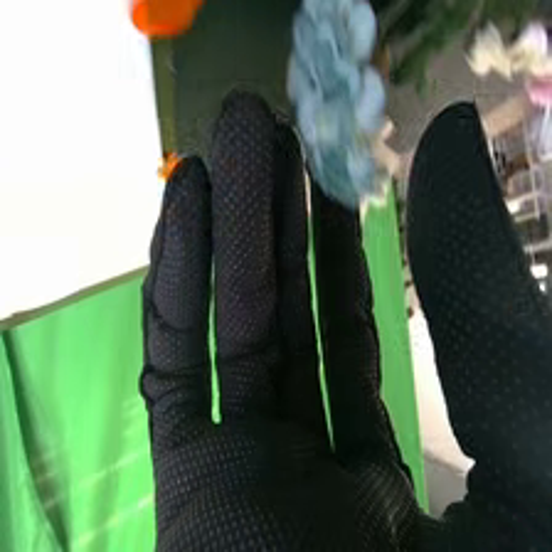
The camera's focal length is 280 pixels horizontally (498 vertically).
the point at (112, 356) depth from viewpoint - 111cm.
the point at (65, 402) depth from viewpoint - 105cm.
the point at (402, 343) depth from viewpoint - 147cm.
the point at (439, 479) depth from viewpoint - 305cm.
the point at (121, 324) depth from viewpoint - 113cm.
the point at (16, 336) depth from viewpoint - 101cm.
